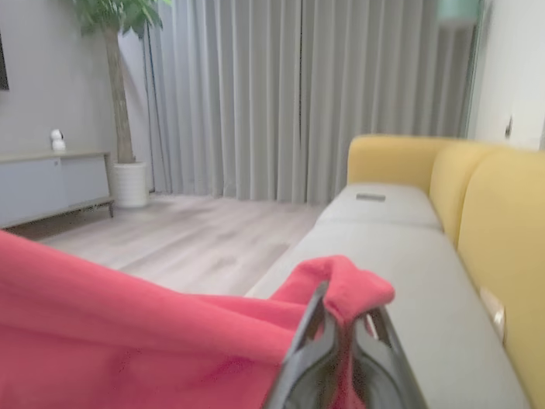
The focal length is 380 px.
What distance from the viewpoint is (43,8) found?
2993mm

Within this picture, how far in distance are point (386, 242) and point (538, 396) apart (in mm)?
740

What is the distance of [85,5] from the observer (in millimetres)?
3162

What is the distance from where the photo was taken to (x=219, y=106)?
12.930 feet

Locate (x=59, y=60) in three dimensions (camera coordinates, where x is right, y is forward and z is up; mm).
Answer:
(-1490, 3136, 999)

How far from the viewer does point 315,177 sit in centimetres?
376.4

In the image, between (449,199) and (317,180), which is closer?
(449,199)

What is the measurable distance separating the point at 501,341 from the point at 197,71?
3.765 m

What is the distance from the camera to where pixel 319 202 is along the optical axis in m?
3.785

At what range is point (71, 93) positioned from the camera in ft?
10.665

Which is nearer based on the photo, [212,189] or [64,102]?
[64,102]

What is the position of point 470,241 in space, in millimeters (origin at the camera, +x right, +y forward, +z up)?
(648, 1172, -116)

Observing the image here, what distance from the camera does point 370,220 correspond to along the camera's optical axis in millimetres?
1501

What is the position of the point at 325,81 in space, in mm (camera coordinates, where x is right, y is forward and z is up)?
(482, 3597, 1102)

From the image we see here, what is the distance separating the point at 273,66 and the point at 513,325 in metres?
3.422

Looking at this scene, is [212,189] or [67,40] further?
[212,189]

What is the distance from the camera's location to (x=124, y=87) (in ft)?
12.132

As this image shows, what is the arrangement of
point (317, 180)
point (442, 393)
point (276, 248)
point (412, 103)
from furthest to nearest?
point (317, 180) → point (412, 103) → point (276, 248) → point (442, 393)

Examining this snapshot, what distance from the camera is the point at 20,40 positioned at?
2846 mm

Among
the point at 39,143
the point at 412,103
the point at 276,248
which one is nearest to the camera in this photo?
the point at 276,248

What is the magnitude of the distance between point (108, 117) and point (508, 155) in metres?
3.304

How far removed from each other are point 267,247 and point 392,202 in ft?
2.823

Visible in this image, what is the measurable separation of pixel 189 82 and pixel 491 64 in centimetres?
268.7
